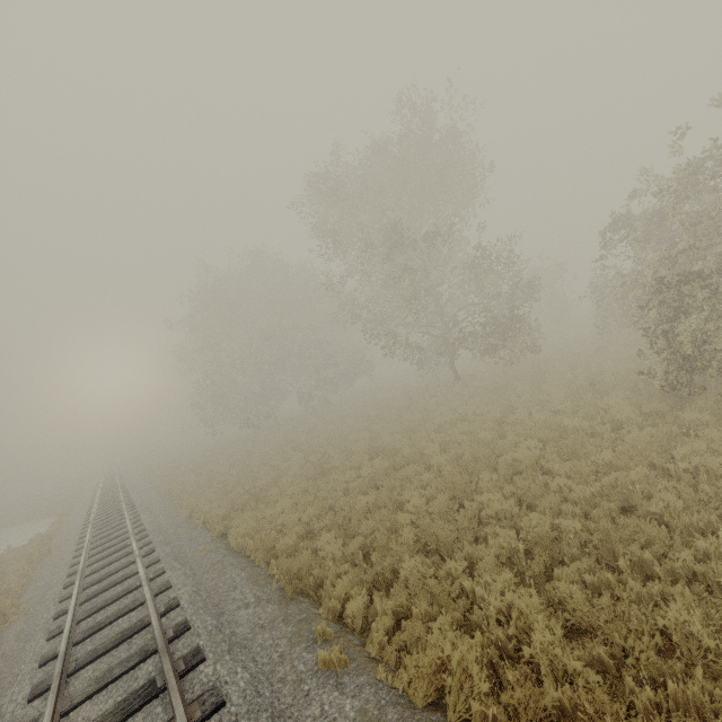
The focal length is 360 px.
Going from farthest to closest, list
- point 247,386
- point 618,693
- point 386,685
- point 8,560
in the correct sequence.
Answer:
point 247,386, point 8,560, point 386,685, point 618,693

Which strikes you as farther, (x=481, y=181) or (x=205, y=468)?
(x=205, y=468)

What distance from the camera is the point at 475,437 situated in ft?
42.3

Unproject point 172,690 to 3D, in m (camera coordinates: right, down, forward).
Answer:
(-2.60, 4.55, 4.97)

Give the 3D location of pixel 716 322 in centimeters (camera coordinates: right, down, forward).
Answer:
(900, -98, 912)

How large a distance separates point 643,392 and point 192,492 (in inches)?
805

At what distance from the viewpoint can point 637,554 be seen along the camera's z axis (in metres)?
5.14

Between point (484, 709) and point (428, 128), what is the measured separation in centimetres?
2319

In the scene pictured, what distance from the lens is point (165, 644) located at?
609cm

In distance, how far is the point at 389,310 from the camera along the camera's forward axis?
82.8 ft

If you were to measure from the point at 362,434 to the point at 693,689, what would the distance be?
1515 cm

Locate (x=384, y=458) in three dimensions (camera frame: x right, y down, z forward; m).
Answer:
(0.85, 3.59, 13.29)

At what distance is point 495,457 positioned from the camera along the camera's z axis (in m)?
10.4

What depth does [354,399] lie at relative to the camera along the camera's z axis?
34781 mm

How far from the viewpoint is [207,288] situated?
3136cm

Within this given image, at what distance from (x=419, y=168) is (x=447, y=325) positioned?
938 centimetres

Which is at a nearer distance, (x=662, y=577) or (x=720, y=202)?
(x=662, y=577)

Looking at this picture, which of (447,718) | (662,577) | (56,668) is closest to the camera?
(447,718)

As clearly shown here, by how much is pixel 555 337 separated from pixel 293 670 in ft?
97.3

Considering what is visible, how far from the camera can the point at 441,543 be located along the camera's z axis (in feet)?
23.4

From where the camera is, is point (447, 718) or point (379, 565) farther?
point (379, 565)

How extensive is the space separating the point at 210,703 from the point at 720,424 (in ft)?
34.2

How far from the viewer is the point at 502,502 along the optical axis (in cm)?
734
